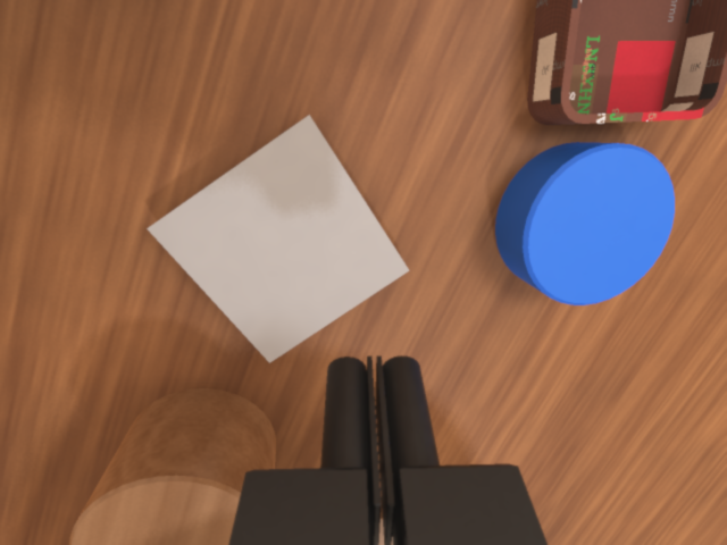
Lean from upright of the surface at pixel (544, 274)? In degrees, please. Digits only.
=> 90
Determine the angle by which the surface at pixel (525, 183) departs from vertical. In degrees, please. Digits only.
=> 0
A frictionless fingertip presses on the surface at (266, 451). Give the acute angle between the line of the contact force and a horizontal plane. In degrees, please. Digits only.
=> 0
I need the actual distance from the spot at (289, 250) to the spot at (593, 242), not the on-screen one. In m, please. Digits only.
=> 0.101
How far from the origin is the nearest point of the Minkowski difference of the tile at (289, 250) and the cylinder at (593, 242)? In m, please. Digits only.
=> 0.036
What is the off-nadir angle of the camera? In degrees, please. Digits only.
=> 21
